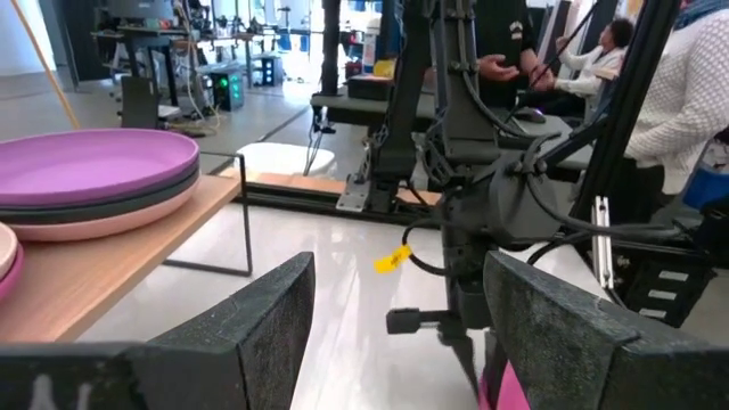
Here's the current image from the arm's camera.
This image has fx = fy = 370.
Vertical direction in the photo, the purple plate at 66,169 to the beige plate at 8,239: down.
the on-screen vertical direction for getting the purple plate at 66,169 to the pink plate at 64,232 is down
Best lateral move for the gripper to line up with the purple plate at 66,169: left.
Side of the gripper the beige plate at 8,239 is on (as seen in the image): left
The sideways direction that takes the gripper toward the pink plate at 64,232 is left.
the depth move for the purple plate at 66,169 to reach the beige plate at 8,239, relative to the camera, is closer
